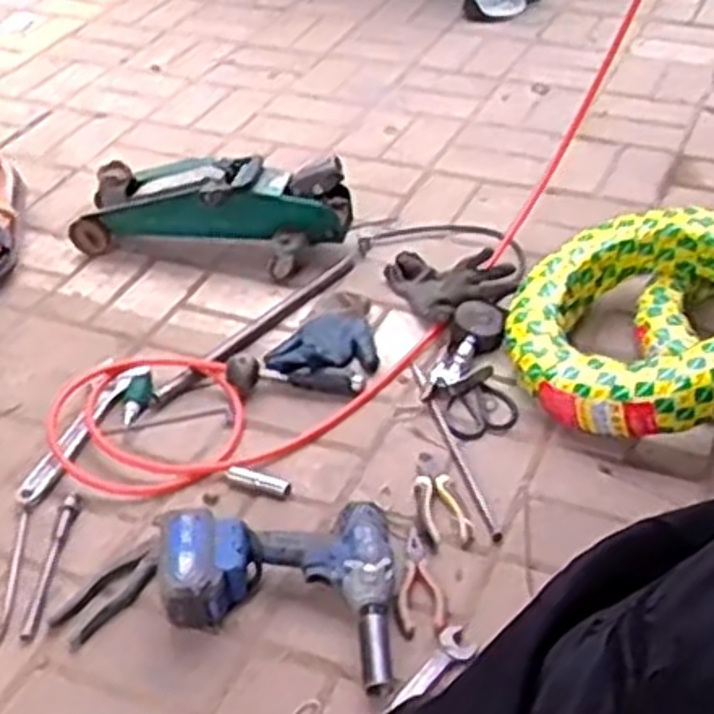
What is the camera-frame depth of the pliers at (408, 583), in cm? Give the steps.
Edge pixels: (413, 522), (437, 633)
Physical size parallel to the image plane: about 12.7 cm
Size in the image = sqrt((437 - 413)^2 + (633 - 522)^2) = 114 px
Focal length: about 1020 px
Depth = focal length * physical size / size in the image = 1020 * 12.7 / 114 = 113.6 cm
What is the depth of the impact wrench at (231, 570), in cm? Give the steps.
Edge pixels: (161, 594), (396, 594)
Physical size parallel to the image plane: about 24.5 cm
Size in the image = 396 - 161 = 235 px
Depth = focal length * physical size / size in the image = 1020 * 24.5 / 235 = 106.3 cm
